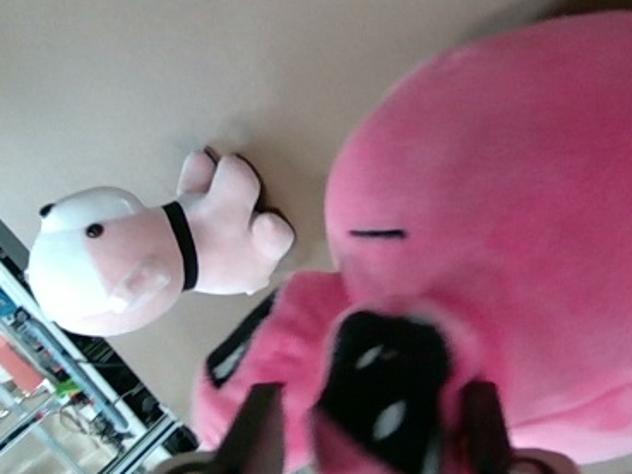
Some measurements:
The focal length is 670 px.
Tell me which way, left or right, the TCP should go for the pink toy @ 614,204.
right
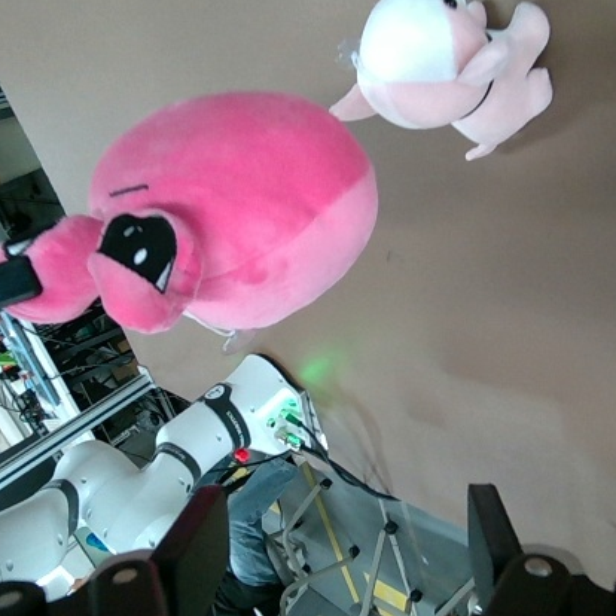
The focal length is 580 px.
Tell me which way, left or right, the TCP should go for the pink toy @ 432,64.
right
